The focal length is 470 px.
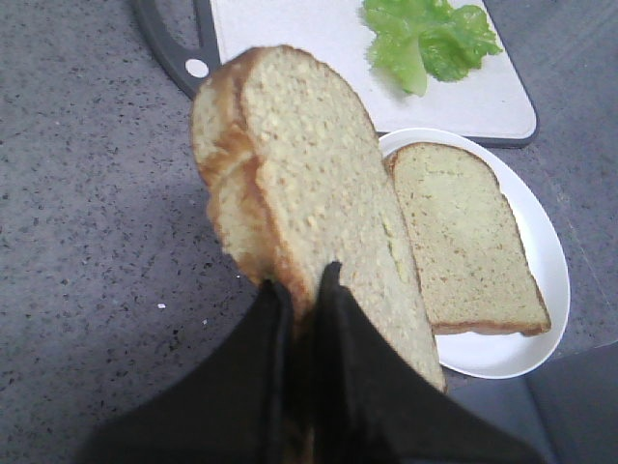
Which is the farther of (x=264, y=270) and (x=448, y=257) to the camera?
(x=448, y=257)

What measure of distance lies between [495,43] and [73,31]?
1.177ft

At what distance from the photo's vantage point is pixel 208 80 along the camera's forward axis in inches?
5.03

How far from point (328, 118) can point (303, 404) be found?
0.292ft

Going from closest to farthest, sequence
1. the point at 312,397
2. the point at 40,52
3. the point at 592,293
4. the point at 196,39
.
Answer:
the point at 312,397 < the point at 40,52 < the point at 196,39 < the point at 592,293

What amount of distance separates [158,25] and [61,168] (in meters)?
0.122

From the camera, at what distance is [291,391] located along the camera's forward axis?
10.8 cm

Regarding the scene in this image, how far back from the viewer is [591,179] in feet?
1.506

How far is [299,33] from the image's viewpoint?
0.384m

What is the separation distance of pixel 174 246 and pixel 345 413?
0.214 m

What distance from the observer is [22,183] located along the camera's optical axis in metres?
0.255

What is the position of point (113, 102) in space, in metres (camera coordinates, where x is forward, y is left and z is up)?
(0.297, 0.122, 0.067)

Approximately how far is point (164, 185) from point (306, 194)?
18.0 cm

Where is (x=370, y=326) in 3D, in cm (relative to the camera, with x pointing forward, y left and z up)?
(9.7, -1.2, -2.4)

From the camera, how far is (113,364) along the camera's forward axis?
0.766 feet

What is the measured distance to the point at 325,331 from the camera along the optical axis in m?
0.103

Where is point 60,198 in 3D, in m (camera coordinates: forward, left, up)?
(0.259, 0.135, 0.006)

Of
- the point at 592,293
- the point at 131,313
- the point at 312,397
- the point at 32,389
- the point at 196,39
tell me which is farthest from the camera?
the point at 592,293

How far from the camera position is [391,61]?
385mm

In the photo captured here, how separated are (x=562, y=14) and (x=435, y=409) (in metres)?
0.658

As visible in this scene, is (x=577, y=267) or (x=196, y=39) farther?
(x=577, y=267)

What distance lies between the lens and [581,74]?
0.544 meters

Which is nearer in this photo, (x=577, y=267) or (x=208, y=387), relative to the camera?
(x=208, y=387)
